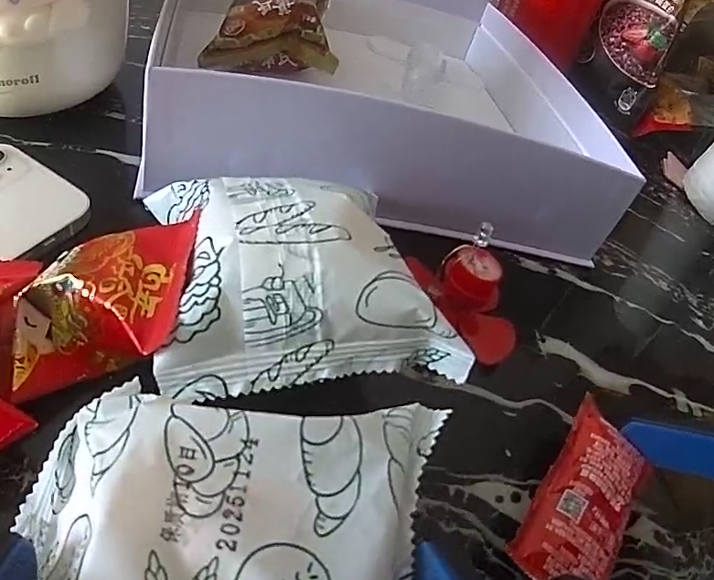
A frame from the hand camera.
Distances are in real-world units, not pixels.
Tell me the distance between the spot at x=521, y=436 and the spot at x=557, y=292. 9.0 centimeters.
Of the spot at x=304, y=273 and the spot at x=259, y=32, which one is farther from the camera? The spot at x=259, y=32.
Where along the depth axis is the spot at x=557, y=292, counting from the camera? 25.9 centimeters.
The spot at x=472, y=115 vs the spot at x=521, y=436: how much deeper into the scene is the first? 15.7 centimeters.
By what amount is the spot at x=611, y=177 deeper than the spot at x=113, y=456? 14.2 centimeters.
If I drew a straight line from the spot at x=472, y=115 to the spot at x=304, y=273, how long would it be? 25.4 centimeters.
